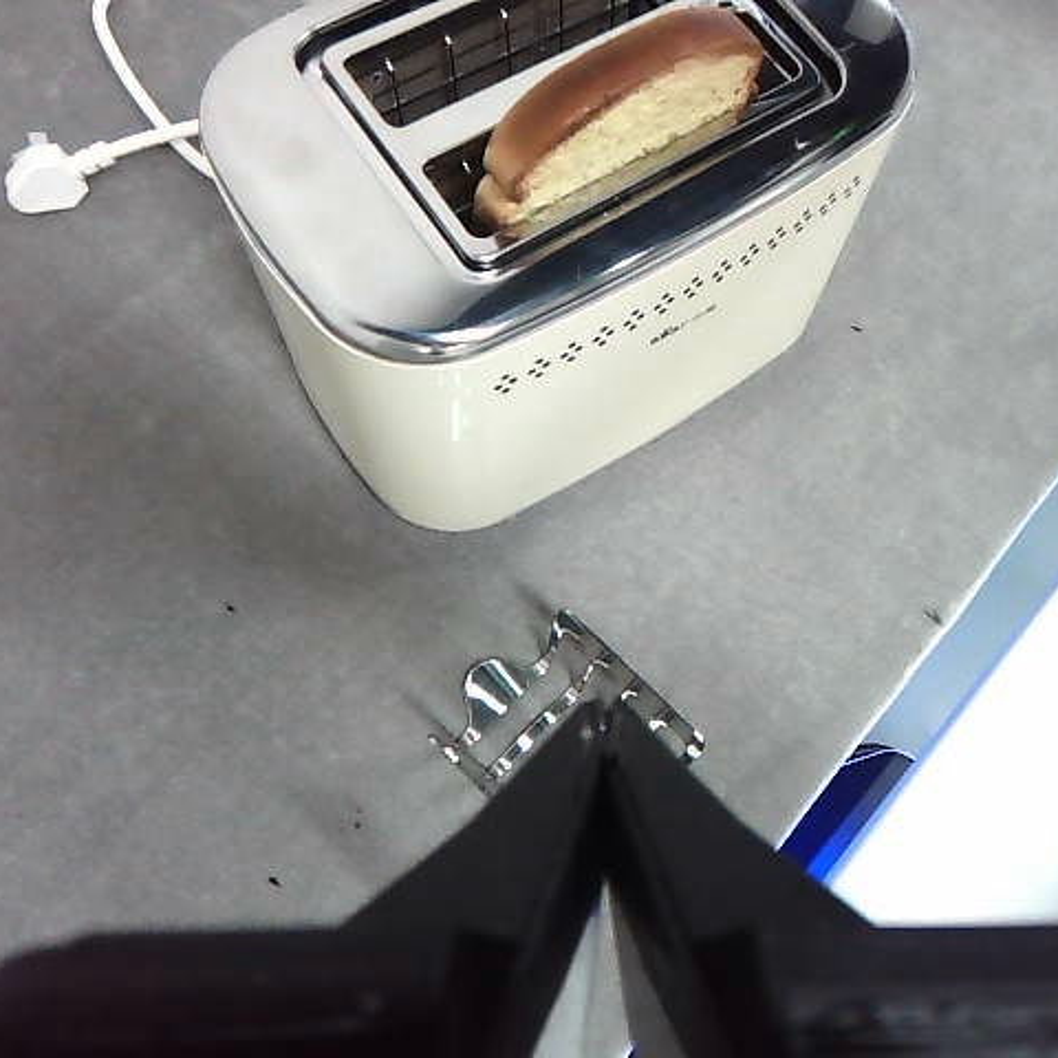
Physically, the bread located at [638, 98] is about 4 inches in length.
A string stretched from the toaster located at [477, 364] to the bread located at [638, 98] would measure 4 inches.
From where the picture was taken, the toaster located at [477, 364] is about 13 inches away.
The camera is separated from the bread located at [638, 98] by 12 inches.
